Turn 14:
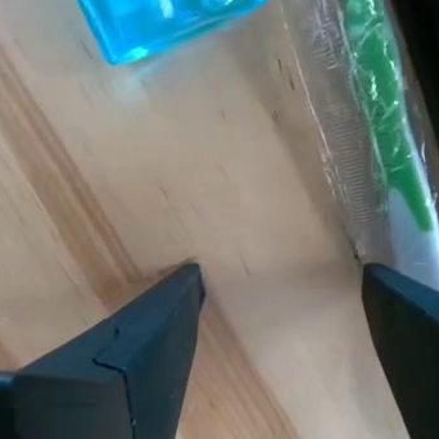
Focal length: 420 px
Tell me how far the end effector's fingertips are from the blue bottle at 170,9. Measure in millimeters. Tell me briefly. The blue bottle at 170,9 is 69 mm away.
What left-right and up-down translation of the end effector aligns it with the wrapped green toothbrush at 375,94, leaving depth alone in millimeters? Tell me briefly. 16 mm right and 48 mm up, roughly.
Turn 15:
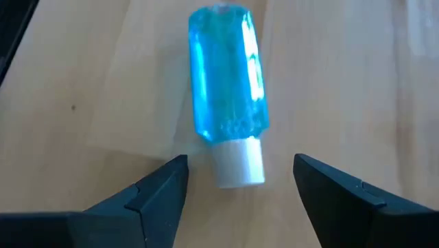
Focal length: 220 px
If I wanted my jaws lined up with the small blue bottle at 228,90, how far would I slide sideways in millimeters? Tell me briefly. Approximately 9 mm left.
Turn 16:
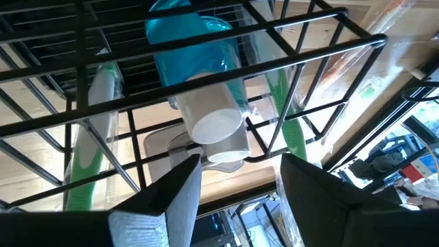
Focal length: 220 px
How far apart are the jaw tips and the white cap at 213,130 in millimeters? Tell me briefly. Distance is 30 mm.
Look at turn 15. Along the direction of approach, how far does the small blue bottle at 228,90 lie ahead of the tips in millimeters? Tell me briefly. Roughly 6 mm ahead of the tips.
